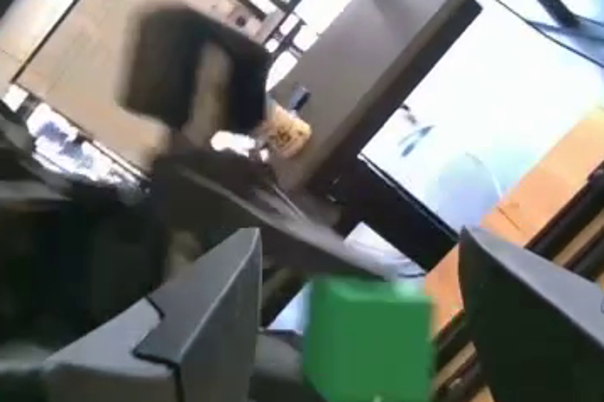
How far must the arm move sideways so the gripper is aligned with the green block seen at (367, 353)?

Right: 0.5 centimeters

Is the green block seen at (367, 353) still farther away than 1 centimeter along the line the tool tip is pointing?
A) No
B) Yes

B)

